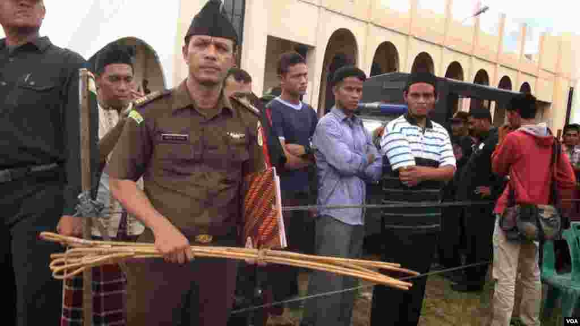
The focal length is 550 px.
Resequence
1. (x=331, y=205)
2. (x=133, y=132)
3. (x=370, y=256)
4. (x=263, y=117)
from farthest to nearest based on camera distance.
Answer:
(x=370, y=256) > (x=331, y=205) > (x=263, y=117) > (x=133, y=132)

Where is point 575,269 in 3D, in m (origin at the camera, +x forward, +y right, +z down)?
(4.57, 2.38, 0.89)

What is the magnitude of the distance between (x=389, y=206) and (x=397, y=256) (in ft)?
1.22

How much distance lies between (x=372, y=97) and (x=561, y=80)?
20.8 meters

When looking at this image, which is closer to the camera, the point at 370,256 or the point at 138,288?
the point at 138,288

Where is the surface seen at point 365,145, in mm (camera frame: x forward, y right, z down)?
(3711, 508, -117)

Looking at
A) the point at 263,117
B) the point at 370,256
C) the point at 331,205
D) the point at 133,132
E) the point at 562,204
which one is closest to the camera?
the point at 133,132

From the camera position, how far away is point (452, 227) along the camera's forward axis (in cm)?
605

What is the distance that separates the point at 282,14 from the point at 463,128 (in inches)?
288

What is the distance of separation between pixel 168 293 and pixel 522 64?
2279cm

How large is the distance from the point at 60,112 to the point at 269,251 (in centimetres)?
116

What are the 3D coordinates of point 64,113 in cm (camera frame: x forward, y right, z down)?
(239, -98, -22)

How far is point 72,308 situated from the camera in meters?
2.34

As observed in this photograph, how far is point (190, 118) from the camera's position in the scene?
217 centimetres

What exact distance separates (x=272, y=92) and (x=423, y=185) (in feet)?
8.96

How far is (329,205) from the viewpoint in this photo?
3293mm

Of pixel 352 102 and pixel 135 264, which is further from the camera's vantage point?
pixel 352 102

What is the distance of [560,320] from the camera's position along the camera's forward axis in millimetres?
4531

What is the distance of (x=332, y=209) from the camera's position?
347 cm

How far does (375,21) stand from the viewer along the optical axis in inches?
603

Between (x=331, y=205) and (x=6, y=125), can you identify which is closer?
(x=6, y=125)

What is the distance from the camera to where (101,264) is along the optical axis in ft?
6.09

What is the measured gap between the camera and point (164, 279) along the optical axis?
212 centimetres
